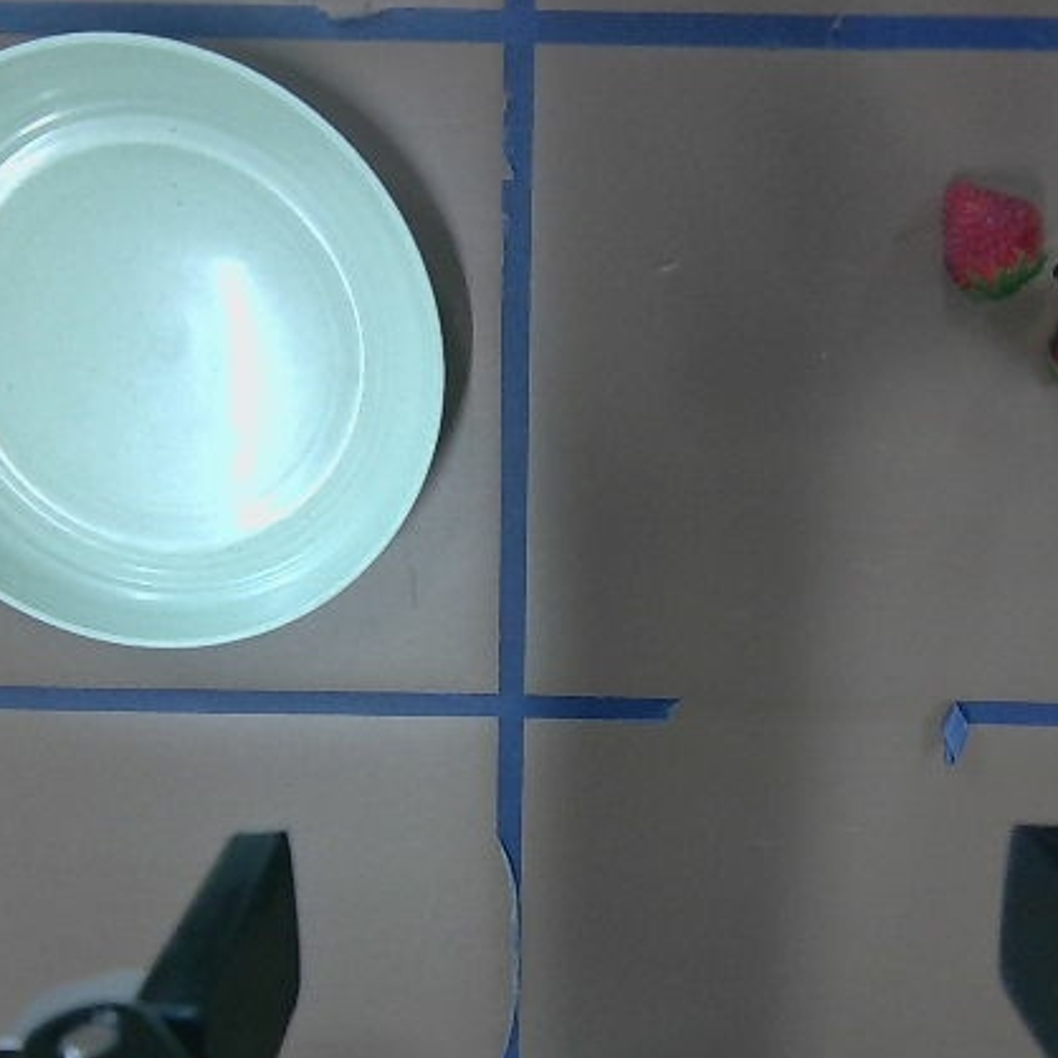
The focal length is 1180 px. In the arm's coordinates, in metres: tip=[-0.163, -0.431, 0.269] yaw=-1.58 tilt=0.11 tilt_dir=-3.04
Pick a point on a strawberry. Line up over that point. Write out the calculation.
Strawberry: pixel (988, 226)
Going straight down, the gripper lands at: (600, 443)
Gap right in the image ≈ 0.122 m
Gap up in the image ≈ 0.073 m
Image right, in the arm's axes = (cos(yaw), sin(yaw)) = (cos(-1.58), sin(-1.58)) = (-0.009, -1.000)
Image up, in the arm's axes = (-sin(yaw), cos(yaw)) = (1.000, -0.009)
Move = gap right × image right + gap up × image up = 0.122 × (-0.009, -1.000) + 0.073 × (1.000, -0.009) = (0.072, -0.123) m
Target = tip + move = (-0.163, -0.431) + (0.072, -0.123) = (-0.091, -0.554) m
Distance to move = √(0.072² + (-0.123)²) = 0.143 m
Lined up before moving (within 0.02 m)? 0.143 ≥ 0.02, so no
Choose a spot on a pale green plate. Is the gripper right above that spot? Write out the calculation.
Pale green plate: pixel (140, 332)
Going straight down, the gripper lands at: (600, 443)
Gap right in the image ≈ -0.155 m
Gap up in the image ≈ 0.043 m
Image right, in the arm's axes = (cos(yaw), sin(yaw)) = (cos(-1.58), sin(-1.58)) = (-0.009, -1.000)
Image up, in the arm's axes = (-sin(yaw), cos(yaw)) = (1.000, -0.009)
Move = gap right × image right + gap up × image up = -0.155 × (-0.009, -1.000) + 0.043 × (1.000, -0.009) = (0.044, 0.155) m
Target = tip + move = (-0.163, -0.431) + (0.044, 0.155) = (-0.119, -0.276) m
Distance to move = √(0.044² + 0.155²) = 0.161 m
Lined up (within 0.02 m)? 0.161 ≥ 0.02, so no
